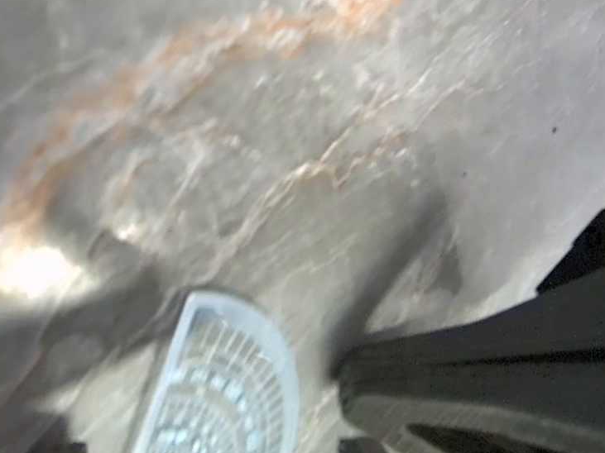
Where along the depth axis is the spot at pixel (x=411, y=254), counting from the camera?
17.0 cm
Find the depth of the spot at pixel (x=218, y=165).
9.9 cm
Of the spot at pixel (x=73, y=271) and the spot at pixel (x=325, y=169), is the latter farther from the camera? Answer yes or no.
Yes
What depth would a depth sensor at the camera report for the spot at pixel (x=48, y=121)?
7.1 cm
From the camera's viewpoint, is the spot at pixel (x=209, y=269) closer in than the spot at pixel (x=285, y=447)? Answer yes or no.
Yes
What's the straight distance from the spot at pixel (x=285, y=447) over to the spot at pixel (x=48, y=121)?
10.9 cm
